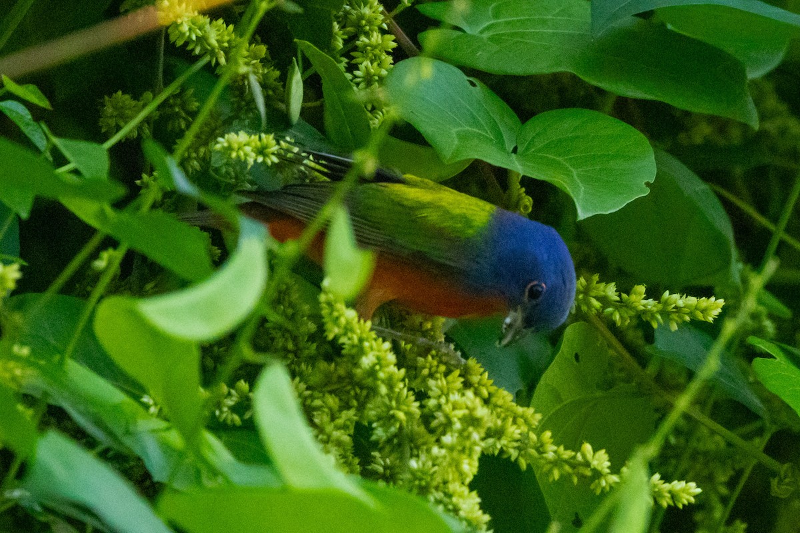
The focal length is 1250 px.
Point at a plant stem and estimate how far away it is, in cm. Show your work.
Pixel: (671, 398)
Endpoints: (589, 321), (779, 472)
Span in pixels = sqrt((779 - 589)^2 + (472 - 321)^2) = 243 px
Real span: about 7.4 cm
Distance = focal length * real span / span in pixels = 1250 * 7.4 / 243 = 38.1 cm
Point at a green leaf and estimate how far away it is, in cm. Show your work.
Pixel: (527, 146)
Endpoints: (385, 86), (649, 180)
Span in pixels = sqrt((649 - 385)^2 + (180 - 86)^2) = 280 px
Real span: about 7.8 cm
Distance = focal length * real span / span in pixels = 1250 * 7.8 / 280 = 34.8 cm
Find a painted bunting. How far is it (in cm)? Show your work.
Pixel: (435, 247)
Endpoints: (243, 192), (573, 295)
Span in pixels = sqrt((573 - 243)^2 + (295 - 192)^2) = 346 px
Real span: about 10.6 cm
Distance = focal length * real span / span in pixels = 1250 * 10.6 / 346 = 38.3 cm
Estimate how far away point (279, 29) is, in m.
0.36
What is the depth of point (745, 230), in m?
0.48
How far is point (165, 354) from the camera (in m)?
0.24
